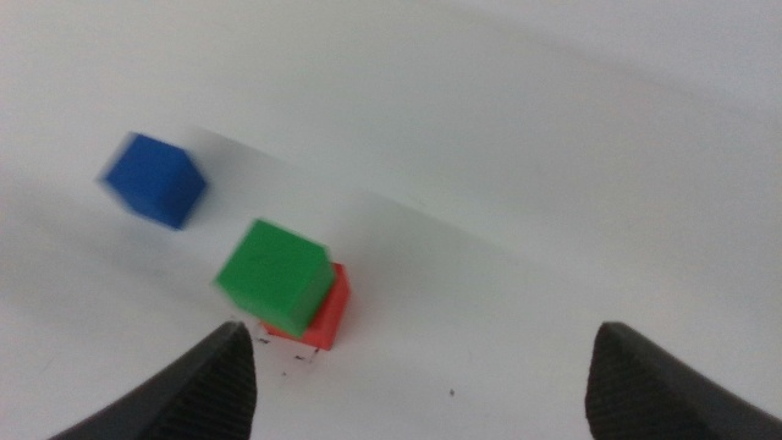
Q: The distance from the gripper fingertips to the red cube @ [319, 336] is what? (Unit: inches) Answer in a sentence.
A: The Euclidean distance from the gripper fingertips to the red cube @ [319, 336] is 11.1 inches.
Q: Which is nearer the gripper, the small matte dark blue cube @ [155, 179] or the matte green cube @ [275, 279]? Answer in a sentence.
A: Comparing distances from the fingertips to the matte green cube @ [275, 279] and to the small matte dark blue cube @ [155, 179], the shorter one belongs to the matte green cube.
